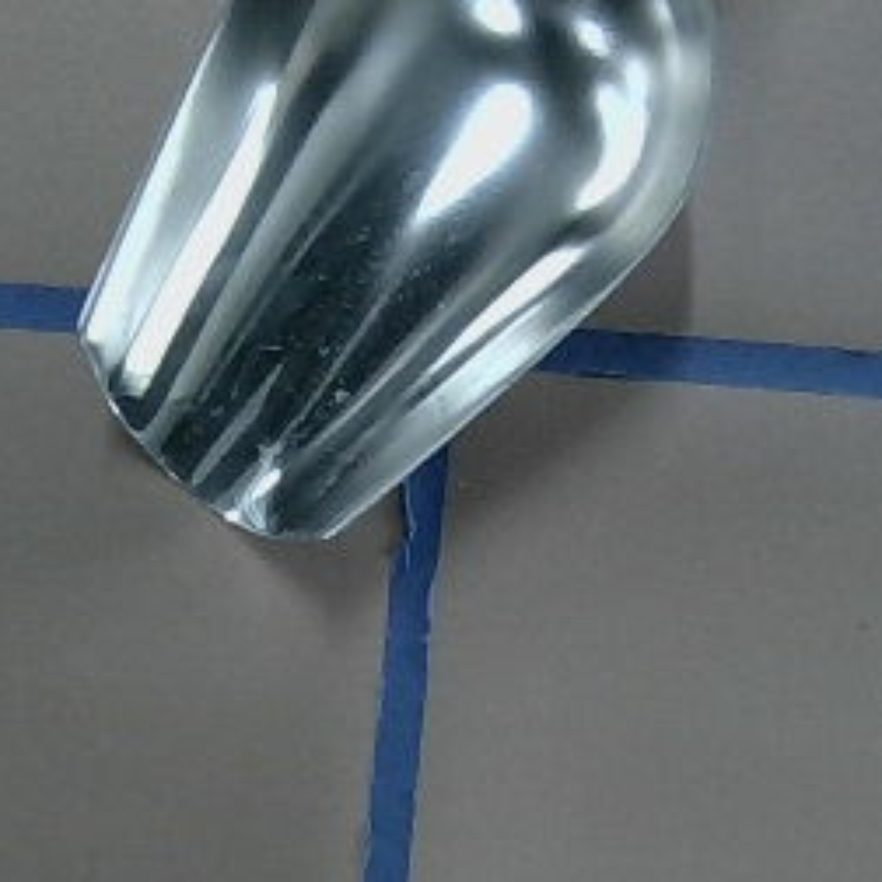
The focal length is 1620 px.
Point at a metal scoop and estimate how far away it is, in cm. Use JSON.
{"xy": [404, 169], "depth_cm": 32.7}
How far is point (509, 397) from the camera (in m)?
0.348
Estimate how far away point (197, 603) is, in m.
0.351
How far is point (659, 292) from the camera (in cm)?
34.7
